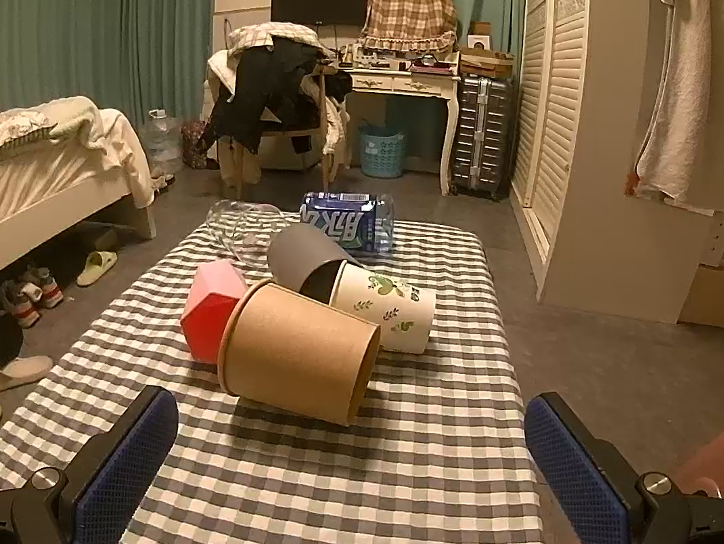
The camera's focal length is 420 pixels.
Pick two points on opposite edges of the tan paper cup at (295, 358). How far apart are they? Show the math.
Real size: about 7.4 cm
Edge pixels: (279, 408), (314, 302)
Size in the image = sqrt((314 - 279)^2 + (408 - 302)^2) = 112 px
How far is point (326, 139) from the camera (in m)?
1.97
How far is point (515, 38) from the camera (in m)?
2.25
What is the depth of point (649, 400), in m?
0.94
